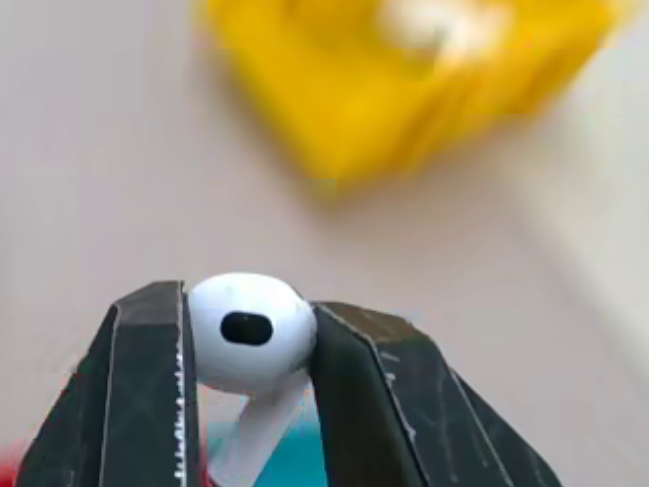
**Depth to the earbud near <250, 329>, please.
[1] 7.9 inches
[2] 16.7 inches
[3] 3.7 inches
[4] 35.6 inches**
[3]

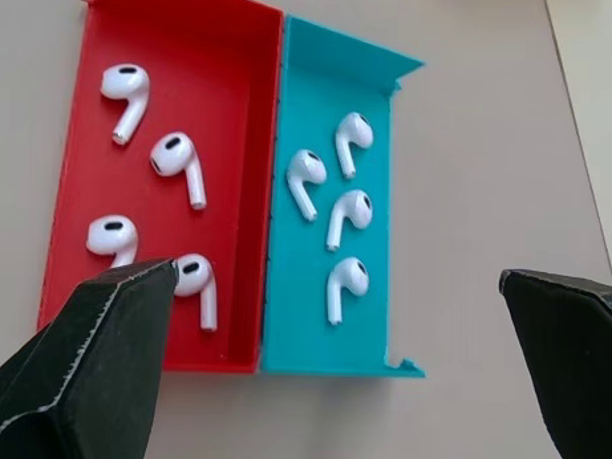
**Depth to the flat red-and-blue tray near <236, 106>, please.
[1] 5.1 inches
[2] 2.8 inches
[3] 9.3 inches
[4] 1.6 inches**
[3]

